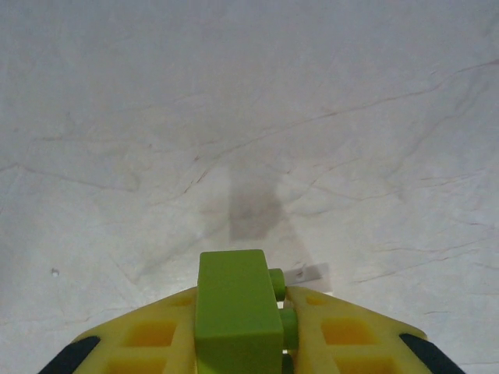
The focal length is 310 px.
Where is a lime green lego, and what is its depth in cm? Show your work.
Location: (238, 329)
Opposite edges: (196, 312), (278, 312)
Size in pixels = 278 - 196 = 82 px
Real size ≈ 1.9 cm
Distance from the camera = focal length * real size / size in pixels = 310 * 1.9 / 82 = 7.2 cm
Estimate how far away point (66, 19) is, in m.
0.147
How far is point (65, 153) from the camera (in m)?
0.157
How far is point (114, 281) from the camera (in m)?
0.169
